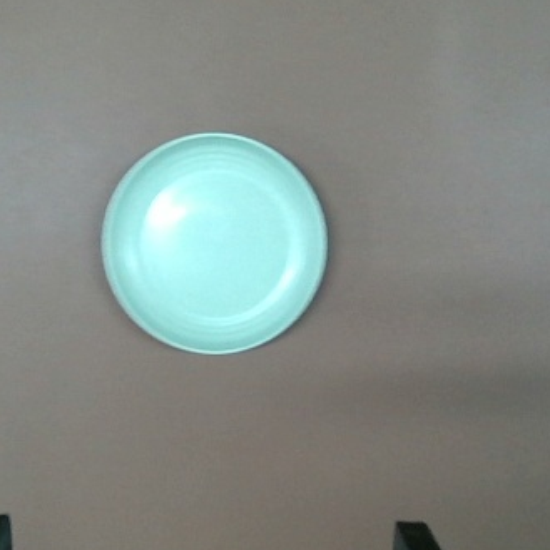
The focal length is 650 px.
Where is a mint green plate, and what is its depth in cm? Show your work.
Location: (214, 234)
Opposite edges: (102, 244), (326, 244)
Apparent size = 326 - 102 = 224 px
Real size ≈ 20.4 cm
Distance from the camera = focal length · real size / apparent size = 650 · 20.4 / 224 = 59.2 cm
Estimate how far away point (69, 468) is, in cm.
64.0
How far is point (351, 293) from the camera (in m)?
0.62
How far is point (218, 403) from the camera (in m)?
0.63
